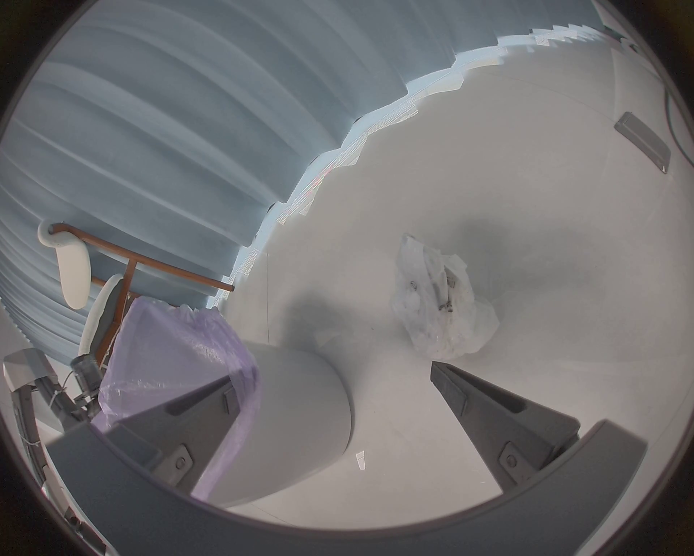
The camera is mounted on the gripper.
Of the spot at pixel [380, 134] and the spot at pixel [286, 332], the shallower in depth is the spot at pixel [286, 332].
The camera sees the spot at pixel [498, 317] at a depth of 15 cm.
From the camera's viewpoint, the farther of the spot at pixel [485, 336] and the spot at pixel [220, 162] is the spot at pixel [220, 162].
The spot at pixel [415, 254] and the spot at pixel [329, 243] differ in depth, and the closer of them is the spot at pixel [415, 254].
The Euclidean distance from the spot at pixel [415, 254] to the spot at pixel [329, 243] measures 27 cm.
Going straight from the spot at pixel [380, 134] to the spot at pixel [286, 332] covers 55 cm.
